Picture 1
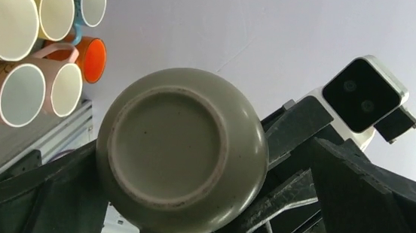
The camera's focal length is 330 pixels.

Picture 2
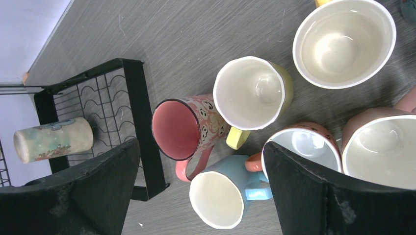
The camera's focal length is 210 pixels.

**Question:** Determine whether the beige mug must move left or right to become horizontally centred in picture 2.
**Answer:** left

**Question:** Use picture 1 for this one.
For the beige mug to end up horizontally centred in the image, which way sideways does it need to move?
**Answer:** right

